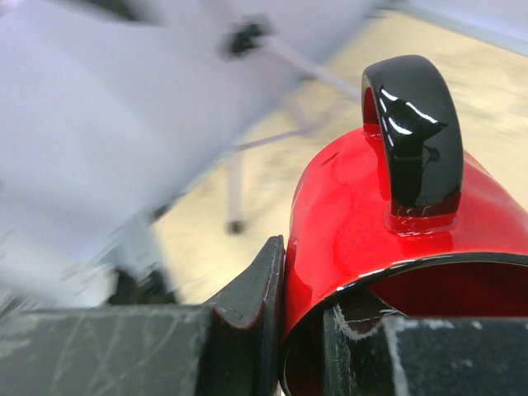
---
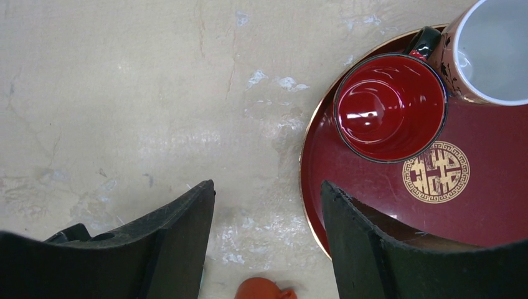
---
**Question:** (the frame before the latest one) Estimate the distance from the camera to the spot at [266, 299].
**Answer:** 3.3 in

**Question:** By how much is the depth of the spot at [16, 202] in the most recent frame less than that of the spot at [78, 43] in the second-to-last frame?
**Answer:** 9.3 in

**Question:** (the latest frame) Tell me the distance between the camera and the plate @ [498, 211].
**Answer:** 11.6 in

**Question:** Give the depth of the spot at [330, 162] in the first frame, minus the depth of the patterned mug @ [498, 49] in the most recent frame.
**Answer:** -4.1 in

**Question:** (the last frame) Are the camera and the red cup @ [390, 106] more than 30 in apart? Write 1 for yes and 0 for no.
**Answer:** 0

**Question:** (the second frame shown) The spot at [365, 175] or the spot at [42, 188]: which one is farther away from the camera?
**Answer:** the spot at [42, 188]

